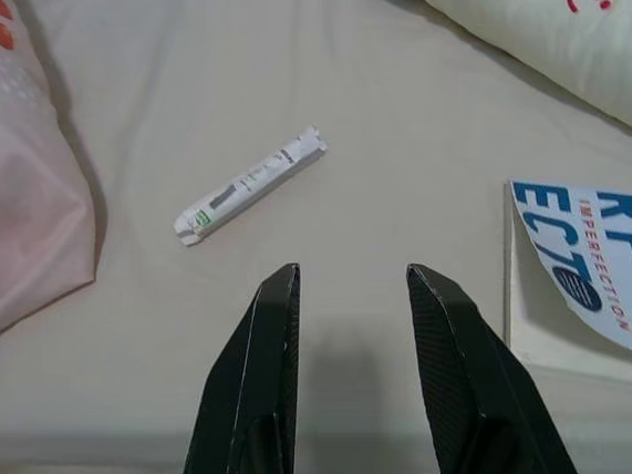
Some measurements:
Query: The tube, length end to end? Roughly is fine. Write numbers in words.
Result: Fifteen centimetres.
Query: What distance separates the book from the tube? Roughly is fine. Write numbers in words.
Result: Twenty-six centimetres.
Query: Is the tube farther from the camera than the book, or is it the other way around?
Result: The tube.
